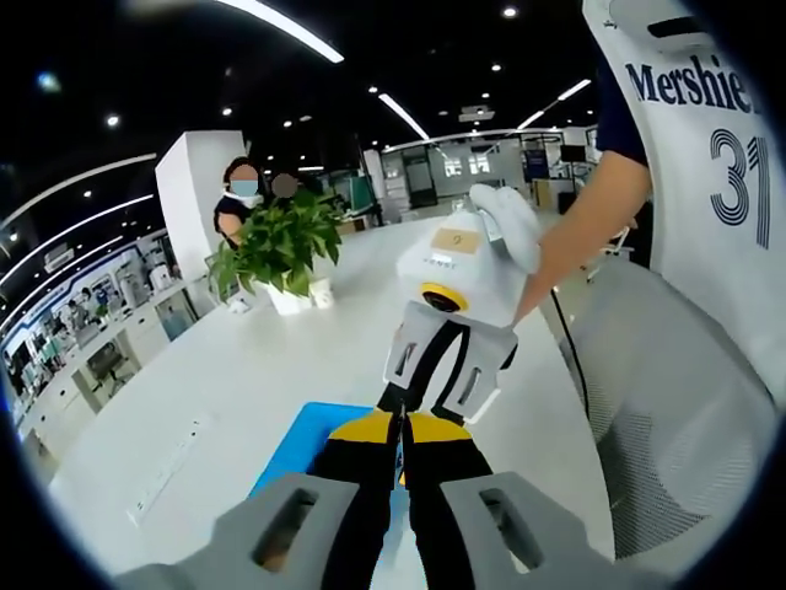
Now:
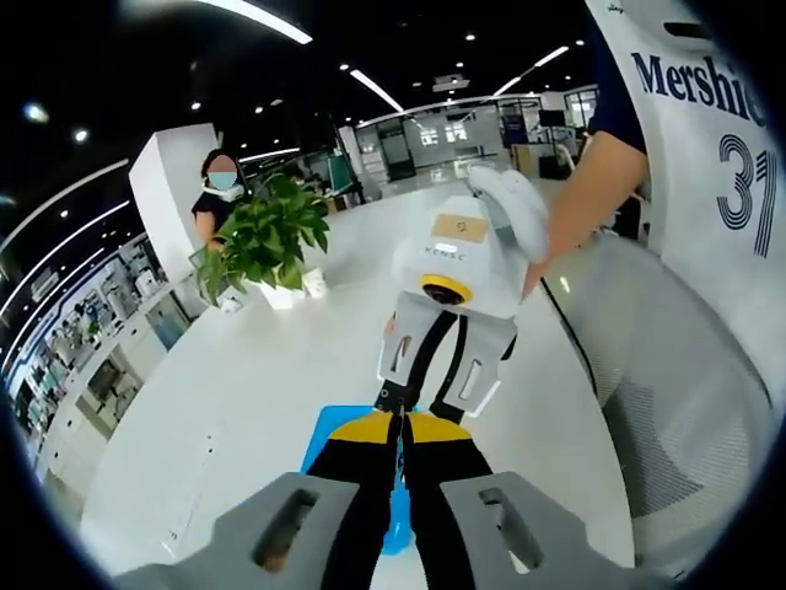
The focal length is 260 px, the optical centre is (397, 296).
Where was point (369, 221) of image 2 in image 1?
[384, 242]
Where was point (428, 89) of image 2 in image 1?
[454, 118]
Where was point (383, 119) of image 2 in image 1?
[409, 146]
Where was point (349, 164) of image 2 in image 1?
[370, 185]
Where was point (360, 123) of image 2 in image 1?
[386, 148]
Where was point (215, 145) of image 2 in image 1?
[242, 153]
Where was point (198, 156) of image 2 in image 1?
[223, 162]
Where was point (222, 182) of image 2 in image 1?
[244, 190]
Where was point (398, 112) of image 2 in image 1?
[424, 140]
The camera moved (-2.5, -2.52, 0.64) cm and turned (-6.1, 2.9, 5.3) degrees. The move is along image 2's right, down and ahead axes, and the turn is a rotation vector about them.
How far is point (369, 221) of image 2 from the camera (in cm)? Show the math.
In image 1: (384, 242)
Lens distortion: small
Corrected for the turn = (384, 242) rotated by (6.1, -2.9, -5.3) degrees = (364, 214)
Disparity in y = 214 − 221 = -7 px, too small to triangulate
Depth ≈ 123.6 cm
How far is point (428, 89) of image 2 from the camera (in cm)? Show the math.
In image 1: (454, 118)
Lens distortion: too large to triangulate
Depth ≈ 399.6 cm
